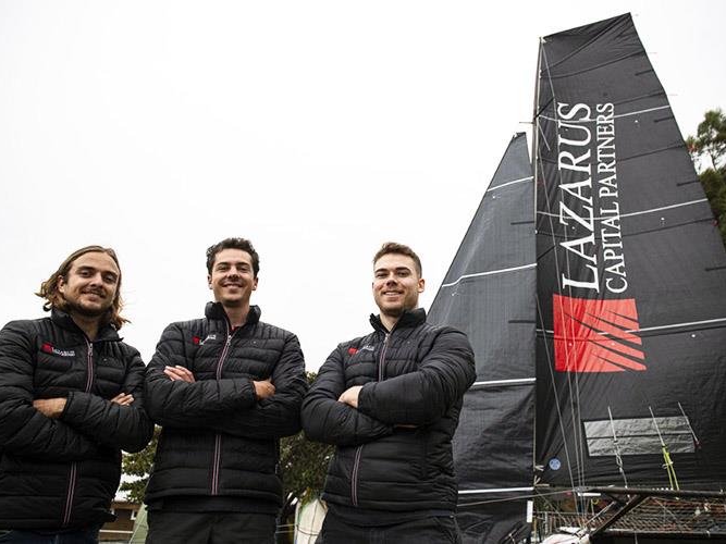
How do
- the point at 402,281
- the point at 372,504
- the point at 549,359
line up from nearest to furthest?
the point at 372,504, the point at 402,281, the point at 549,359

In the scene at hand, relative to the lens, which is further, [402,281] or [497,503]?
[497,503]

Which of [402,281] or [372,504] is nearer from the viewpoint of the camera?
[372,504]

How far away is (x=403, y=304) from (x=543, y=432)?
5.12 metres

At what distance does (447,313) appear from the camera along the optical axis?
8.13m

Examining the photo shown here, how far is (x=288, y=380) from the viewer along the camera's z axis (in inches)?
112

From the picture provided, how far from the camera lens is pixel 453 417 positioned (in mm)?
2669

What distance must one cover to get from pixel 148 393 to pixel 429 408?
1.27 m

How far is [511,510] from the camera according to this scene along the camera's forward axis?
6452 mm

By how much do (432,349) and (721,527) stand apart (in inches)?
142

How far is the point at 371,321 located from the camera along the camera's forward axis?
3.05 meters

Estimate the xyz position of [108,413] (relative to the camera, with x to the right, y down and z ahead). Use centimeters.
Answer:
(-108, 60, 246)

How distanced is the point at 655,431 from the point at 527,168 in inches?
171

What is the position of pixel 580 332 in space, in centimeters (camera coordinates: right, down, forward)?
(298, 83, 790)

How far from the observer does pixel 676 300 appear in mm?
7842

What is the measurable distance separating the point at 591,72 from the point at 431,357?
9.19 meters

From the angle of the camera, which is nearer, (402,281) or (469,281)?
(402,281)

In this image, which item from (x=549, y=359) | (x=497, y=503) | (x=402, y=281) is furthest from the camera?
(x=549, y=359)

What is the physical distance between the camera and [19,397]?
2365 mm

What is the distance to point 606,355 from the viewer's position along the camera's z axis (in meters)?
7.64

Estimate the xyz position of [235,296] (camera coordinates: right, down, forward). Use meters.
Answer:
(-0.65, 0.13, 2.98)

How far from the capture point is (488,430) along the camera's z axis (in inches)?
274

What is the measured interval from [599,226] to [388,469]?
7.36 m
